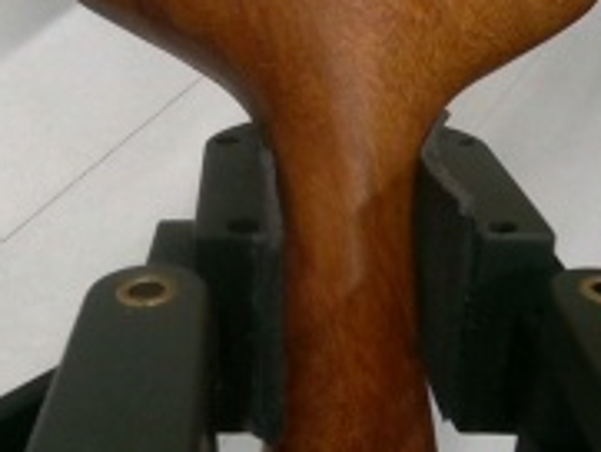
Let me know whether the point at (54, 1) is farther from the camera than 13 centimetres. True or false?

true

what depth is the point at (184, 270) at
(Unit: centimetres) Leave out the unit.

8.3

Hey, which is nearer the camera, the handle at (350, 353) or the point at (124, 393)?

point at (124, 393)

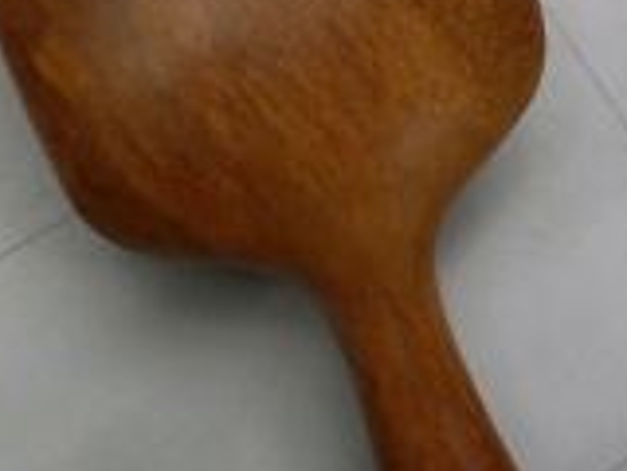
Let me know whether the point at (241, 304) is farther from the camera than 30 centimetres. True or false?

false

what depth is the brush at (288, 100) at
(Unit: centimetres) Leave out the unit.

12.9

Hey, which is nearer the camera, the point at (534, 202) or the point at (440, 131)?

point at (440, 131)

